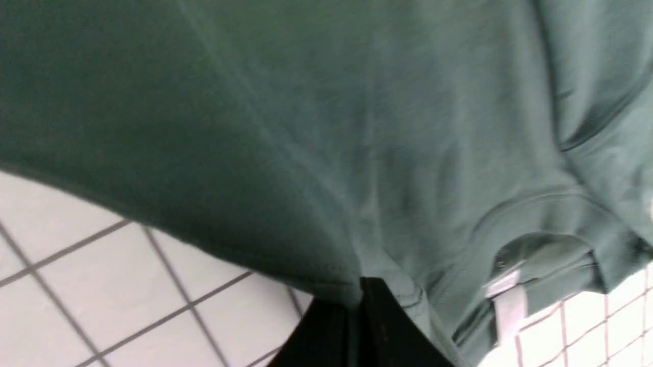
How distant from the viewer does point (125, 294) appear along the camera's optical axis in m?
0.187

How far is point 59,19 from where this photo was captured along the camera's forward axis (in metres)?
0.140

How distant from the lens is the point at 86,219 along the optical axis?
0.559 feet

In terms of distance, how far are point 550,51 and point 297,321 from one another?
17.5 cm

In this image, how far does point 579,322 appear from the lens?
33.6 centimetres

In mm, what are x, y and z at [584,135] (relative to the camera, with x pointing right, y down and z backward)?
(129, -29, -242)

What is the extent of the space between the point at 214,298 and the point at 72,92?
10.1cm

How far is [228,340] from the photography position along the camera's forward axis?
8.47 inches

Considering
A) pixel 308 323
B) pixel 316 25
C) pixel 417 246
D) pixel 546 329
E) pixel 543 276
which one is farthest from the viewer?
pixel 546 329

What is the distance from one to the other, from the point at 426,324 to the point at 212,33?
0.185 meters

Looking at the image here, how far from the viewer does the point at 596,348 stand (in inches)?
14.29

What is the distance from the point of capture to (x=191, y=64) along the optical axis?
16.0cm

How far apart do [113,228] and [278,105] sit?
0.078 m

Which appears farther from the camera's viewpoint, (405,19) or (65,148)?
(405,19)

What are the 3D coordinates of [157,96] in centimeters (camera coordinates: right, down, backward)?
(-6.1, -3.3, -16.0)

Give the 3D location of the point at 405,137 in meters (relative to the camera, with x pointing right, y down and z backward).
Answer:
(0.030, -0.024, -0.204)

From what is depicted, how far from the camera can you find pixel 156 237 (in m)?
0.184

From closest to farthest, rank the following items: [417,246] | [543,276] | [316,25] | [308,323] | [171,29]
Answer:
[308,323], [171,29], [316,25], [417,246], [543,276]

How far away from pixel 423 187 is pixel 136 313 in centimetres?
13.7

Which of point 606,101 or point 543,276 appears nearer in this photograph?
point 606,101

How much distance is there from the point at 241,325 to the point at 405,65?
138 millimetres

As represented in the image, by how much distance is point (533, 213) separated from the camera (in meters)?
0.258

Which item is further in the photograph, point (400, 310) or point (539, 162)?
point (539, 162)
